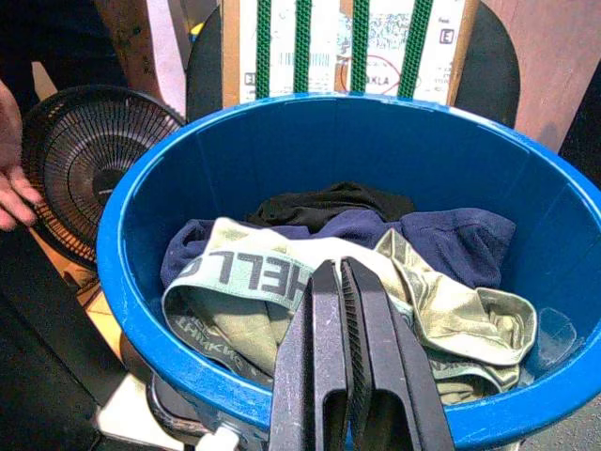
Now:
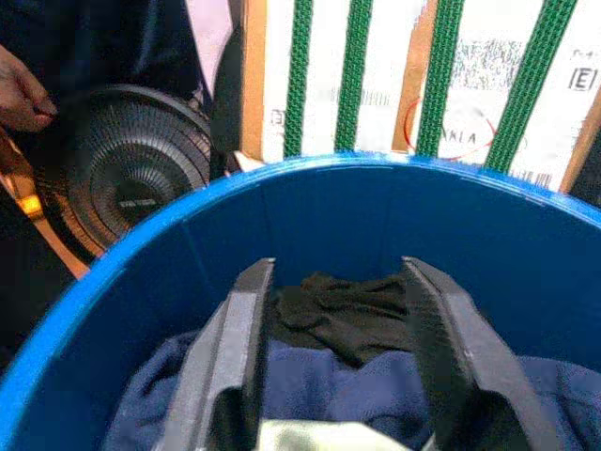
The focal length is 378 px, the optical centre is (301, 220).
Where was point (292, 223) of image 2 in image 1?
[270, 144]
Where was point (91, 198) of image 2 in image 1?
[67, 191]
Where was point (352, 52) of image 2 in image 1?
[300, 26]
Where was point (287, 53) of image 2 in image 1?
[255, 30]
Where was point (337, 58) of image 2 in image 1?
[290, 32]
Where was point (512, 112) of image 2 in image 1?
[408, 60]
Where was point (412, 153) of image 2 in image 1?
[348, 95]
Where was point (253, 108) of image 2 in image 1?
[230, 74]
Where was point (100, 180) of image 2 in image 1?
[76, 173]
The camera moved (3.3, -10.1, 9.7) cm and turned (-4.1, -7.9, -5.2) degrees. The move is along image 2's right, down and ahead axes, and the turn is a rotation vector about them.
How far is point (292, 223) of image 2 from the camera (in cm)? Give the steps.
In image 1: (270, 144)
Lens distortion: small
With the camera's turn undone = (270, 144) rotated by (4.1, 7.9, 5.2) degrees = (330, 115)
Parallax in y = 115 − 223 = -108 px
Pixels from centre = 115 − 220 = -105 px
Depth = (focal length × move down − pixels from centre × move ahead) / parallax = (378 × (-10.1) − (-105) × 9.7) / (-108) = (-3817.8 − (-1018.5)) / (-108) = -2799.3 / (-108) = 25.9 cm
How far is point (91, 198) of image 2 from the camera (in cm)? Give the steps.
In image 1: (67, 191)
Lens distortion: small
With the camera's turn undone = (67, 191) rotated by (4.1, 7.9, 5.2) degrees = (136, 149)
Parallax in y = 149 − 198 = -49 px
Pixels from centre = 149 − 220 = -71 px
Depth = (focal length × move down − pixels from centre × move ahead) / parallax = (378 × (-10.1) − (-71) × 9.7) / (-49) = (-3817.8 − (-688.7)) / (-49) = -3129.1 / (-49) = 63.9 cm
